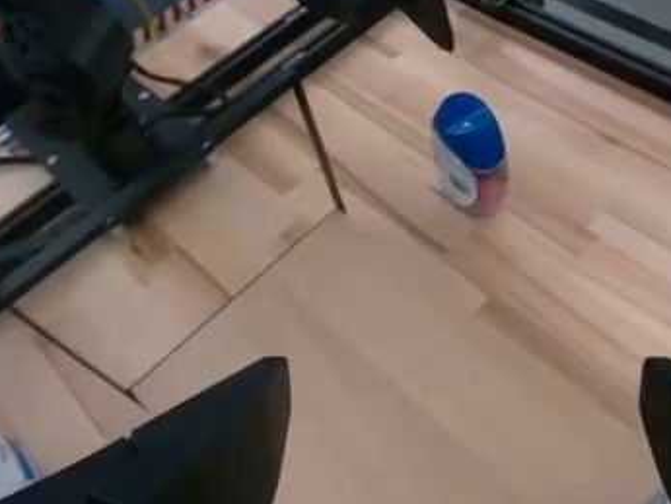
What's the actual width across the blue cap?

39mm

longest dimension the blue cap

63mm

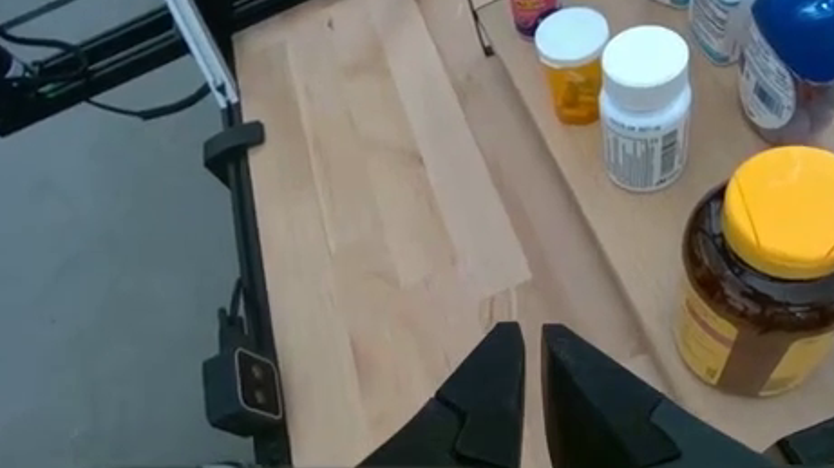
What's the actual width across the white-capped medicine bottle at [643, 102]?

47mm

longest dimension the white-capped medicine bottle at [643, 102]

96mm

